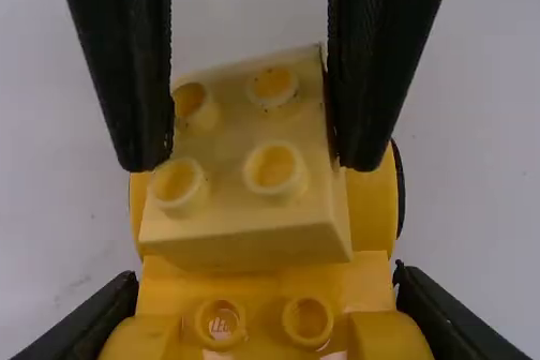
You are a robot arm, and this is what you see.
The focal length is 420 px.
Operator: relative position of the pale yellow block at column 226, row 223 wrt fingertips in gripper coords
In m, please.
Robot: 0.01 meters to the left, 0.03 meters up and 0.01 meters back
